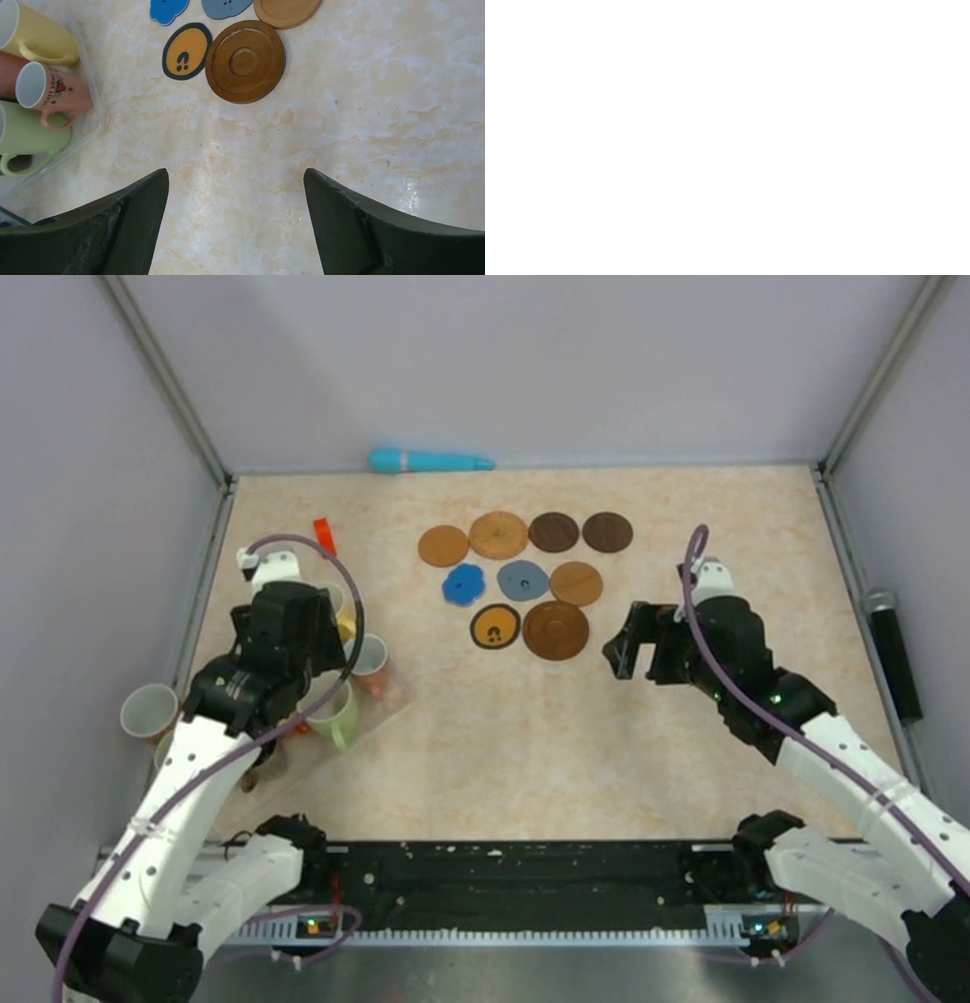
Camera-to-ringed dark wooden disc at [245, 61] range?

0.324 m

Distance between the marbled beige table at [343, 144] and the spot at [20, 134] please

0.456 m

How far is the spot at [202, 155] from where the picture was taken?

0.340 m

